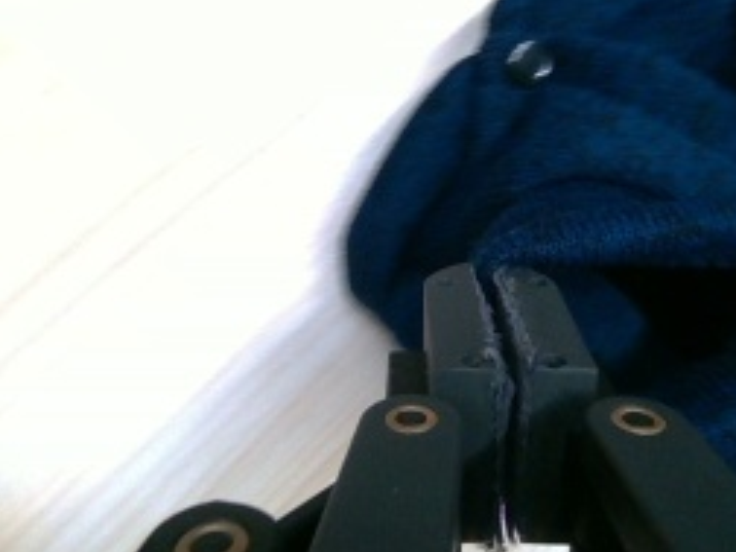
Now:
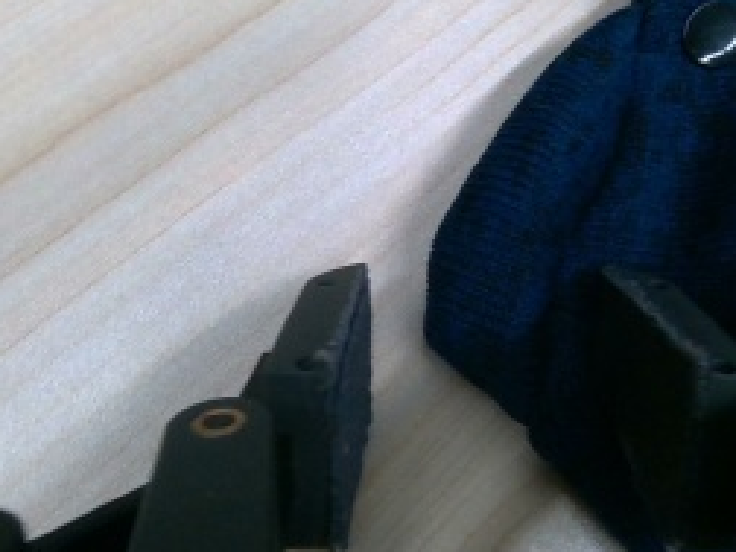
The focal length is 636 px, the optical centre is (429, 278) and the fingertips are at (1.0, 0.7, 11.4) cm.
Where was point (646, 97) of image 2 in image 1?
[480, 120]
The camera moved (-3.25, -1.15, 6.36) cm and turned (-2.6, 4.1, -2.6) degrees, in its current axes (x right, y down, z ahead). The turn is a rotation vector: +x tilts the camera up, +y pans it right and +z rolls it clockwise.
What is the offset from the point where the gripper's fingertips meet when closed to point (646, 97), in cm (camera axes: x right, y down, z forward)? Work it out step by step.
Match in image 1: (480, 120)
Lens distortion: small
With the camera's turn undone = (480, 120) rotated by (2.6, -4.1, 2.6) degrees = (443, 91)
Disparity in x = 443 - 646 = -203 px
Pixels from centre = 443 - 429 = 14 px
Depth = (focal length * move right - pixels from centre * move ahead) / disparity = (636 * (-3.25) - 14 * 6.36) / (-203) = (-2067 - 89.04) / (-203) = -2156.04 / (-203) = 10.6 cm
Right of the camera = (x - centre x) * depth / focal length = (646 - 429) * 10.6 / 636 = 3.6 cm
Down from the camera = (y - centre y) * depth / focal length = (97 - 278) * 10.6 / 636 = -3.0 cm
Offset = (right, down, depth) - fingertips = (3.6, -3.0, 10.6) - (1.0, 0.7, 11.4) = (2.6, -3.7, -0.8) cm
Between the fingers? no
